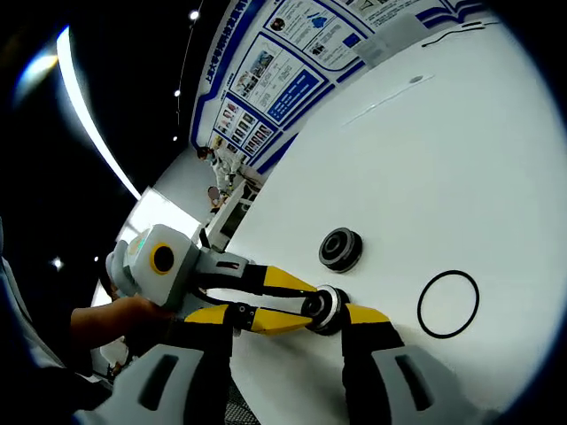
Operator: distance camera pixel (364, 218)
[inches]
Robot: around 7.5 in
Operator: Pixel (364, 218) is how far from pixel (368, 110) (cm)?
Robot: around 32.8 cm
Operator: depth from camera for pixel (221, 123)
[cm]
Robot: around 296.0 cm
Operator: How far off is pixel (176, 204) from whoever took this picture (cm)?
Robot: around 367.2 cm
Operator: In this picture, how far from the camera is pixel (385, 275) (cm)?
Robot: around 12.9 cm
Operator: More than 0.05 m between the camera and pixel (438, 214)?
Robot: yes
